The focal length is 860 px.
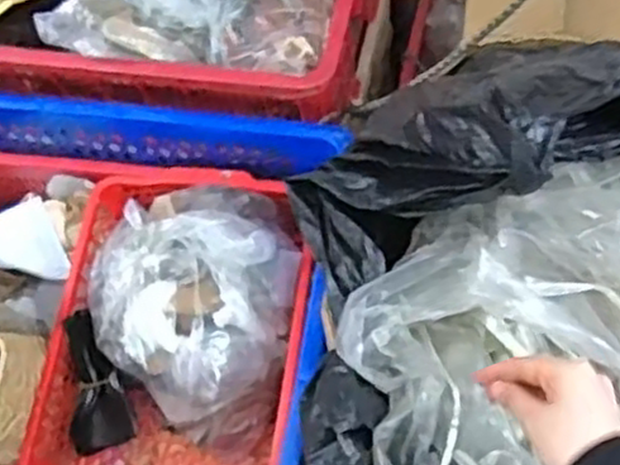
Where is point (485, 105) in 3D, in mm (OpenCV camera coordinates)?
(132, -96, 645)

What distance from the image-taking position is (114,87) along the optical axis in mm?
1112

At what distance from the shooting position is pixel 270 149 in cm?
103.6

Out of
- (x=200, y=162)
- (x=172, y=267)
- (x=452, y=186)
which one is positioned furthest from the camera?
(x=200, y=162)

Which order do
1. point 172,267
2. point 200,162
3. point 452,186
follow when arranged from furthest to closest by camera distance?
point 200,162
point 172,267
point 452,186

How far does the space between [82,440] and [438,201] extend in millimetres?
607

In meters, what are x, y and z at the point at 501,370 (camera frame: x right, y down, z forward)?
(0.130, 0.094, 0.574)

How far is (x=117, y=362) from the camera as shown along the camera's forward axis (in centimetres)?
101.1

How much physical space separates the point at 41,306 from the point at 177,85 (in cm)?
37.7

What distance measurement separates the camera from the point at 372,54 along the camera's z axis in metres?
1.25

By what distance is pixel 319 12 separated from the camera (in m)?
1.03

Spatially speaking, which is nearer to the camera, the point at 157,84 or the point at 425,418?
the point at 425,418

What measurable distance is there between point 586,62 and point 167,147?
0.57 metres

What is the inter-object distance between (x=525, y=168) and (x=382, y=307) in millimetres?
163

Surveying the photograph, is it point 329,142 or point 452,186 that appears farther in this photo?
point 329,142

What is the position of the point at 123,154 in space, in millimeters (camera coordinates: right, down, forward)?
(-233, -97, 1103)

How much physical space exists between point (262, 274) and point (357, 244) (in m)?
0.29

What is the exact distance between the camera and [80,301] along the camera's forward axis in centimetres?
106.0

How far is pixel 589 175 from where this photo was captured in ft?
2.39

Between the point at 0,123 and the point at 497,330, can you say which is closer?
the point at 497,330

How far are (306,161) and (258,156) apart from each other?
0.207ft

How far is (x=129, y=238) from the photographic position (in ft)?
3.35

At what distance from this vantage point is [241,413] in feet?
3.36
